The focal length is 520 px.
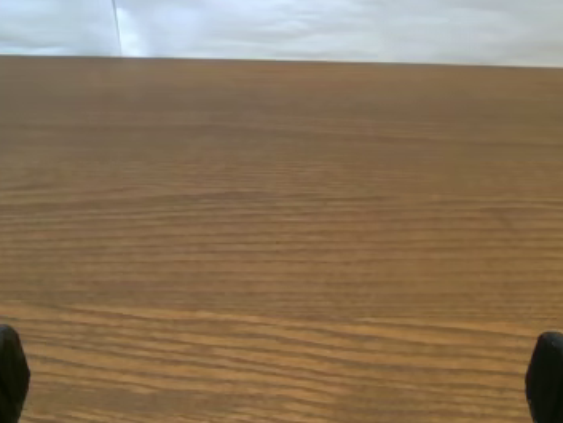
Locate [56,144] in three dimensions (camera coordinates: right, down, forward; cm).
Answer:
(-20.4, -6.1, 46.8)

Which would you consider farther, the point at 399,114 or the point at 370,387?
the point at 399,114

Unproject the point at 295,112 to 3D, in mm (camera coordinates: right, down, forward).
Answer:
(14, -98, 515)

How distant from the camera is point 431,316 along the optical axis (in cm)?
31.4

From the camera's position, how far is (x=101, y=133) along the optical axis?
48.4cm

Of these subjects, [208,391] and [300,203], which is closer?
[208,391]

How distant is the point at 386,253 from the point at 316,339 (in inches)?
3.52

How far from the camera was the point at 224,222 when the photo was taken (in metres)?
0.38

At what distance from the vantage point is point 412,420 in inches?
10.31

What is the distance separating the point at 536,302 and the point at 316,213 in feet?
0.52

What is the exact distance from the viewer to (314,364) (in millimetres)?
287

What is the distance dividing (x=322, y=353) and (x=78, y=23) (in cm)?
50.5

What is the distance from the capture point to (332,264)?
13.74 inches

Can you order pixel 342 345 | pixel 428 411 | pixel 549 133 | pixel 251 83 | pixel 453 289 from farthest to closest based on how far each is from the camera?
pixel 251 83 → pixel 549 133 → pixel 453 289 → pixel 342 345 → pixel 428 411

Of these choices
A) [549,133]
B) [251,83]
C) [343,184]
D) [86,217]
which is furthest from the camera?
[251,83]

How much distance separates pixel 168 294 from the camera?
1.071 ft

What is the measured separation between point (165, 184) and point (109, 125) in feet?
0.39

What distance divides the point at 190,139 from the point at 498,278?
0.28 meters

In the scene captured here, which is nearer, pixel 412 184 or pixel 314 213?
pixel 314 213

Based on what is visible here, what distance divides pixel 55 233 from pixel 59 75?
0.939 feet

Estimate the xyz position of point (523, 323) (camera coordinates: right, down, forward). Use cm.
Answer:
(14.3, 6.6, 31.1)

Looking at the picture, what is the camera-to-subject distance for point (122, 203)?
0.40 meters

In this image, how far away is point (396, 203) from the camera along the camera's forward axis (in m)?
0.40
